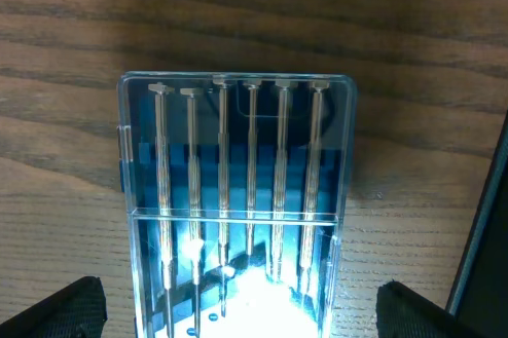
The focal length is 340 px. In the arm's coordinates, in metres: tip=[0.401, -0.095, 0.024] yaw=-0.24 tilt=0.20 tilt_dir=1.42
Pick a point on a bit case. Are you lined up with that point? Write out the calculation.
Bit case: at (236, 139)
Where the gripper would land: (240, 254)
Error right in the picture ≈ -0.002 m
Error up in the picture ≈ 0.042 m
Picture right, in the arm's axes = (cos(yaw), sin(yaw)) = (cos(-0.24), sin(-0.24)) = (0.971, -0.238)
Picture up, in the arm's axes = (-sin(yaw), cos(yaw)) = (0.238, 0.971)
Move = error right × picture right + error up × picture up = -0.002 × (0.971, -0.238) + 0.042 × (0.238, 0.971) = (0.008, 0.041) m
New position = tip + move = (0.401, -0.095) + (0.008, 0.041) = (0.409, -0.054) m
Length of the move = √(0.008² + 0.041²) = 0.042 m
Lined up (within 0.02 m)? 0.042 ≥ 0.02, so no
